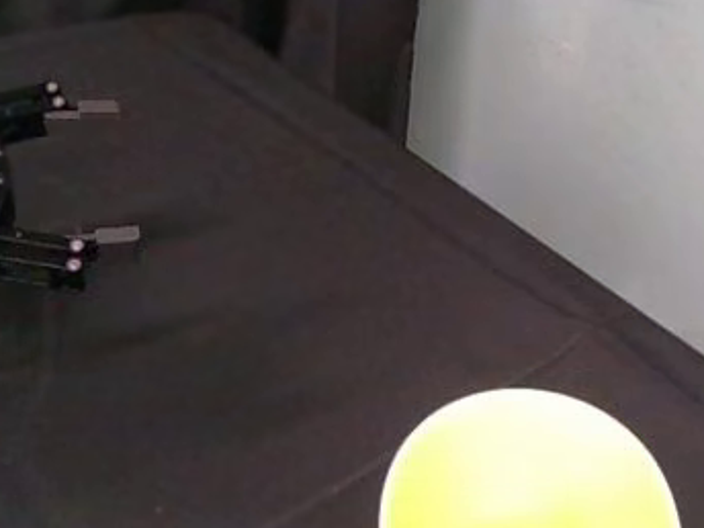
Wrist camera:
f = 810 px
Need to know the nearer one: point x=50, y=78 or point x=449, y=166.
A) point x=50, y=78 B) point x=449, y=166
A
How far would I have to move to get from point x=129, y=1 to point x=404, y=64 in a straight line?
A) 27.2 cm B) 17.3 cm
A
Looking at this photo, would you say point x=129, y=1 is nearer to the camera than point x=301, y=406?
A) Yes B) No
B
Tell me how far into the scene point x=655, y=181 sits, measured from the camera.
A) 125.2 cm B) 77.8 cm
B
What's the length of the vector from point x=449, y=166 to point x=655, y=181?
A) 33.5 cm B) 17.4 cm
A
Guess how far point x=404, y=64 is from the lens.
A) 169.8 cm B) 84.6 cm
B
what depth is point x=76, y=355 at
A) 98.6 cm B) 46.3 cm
B
